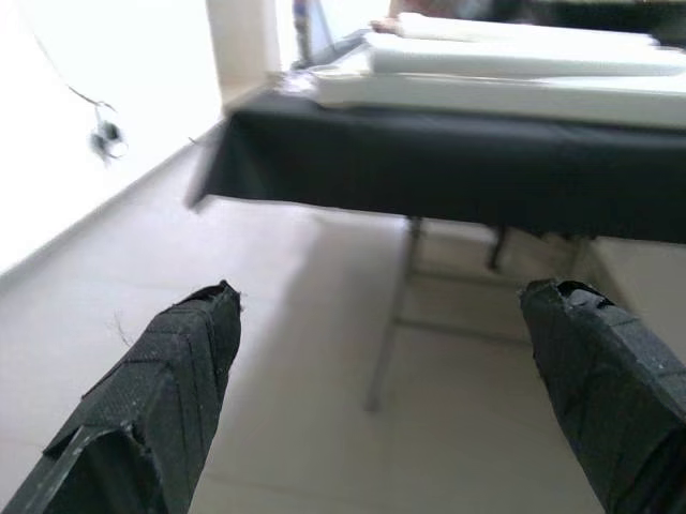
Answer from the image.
The spot at pixel (x=288, y=106) to the spot at pixel (x=649, y=388), how far?
A. 273 cm B. 153 cm C. 48 cm D. 85 cm
Answer: C
Say which is nearer to the lens: the spot at pixel (x=288, y=106) or the spot at pixel (x=237, y=321).
A. the spot at pixel (x=237, y=321) B. the spot at pixel (x=288, y=106)
Answer: A
Can you estimate how far the spot at pixel (x=433, y=148) is from the spot at pixel (x=299, y=108)?
A. 8 cm B. 4 cm C. 16 cm
Answer: C
What distance separates the spot at pixel (x=655, y=423) from the spot at pixel (x=237, y=321)?
A. 8 cm B. 18 cm
Answer: A
What distance separates the spot at pixel (x=433, y=148) from the camera?
A. 23 cm B. 44 cm C. 84 cm D. 162 cm
Answer: B
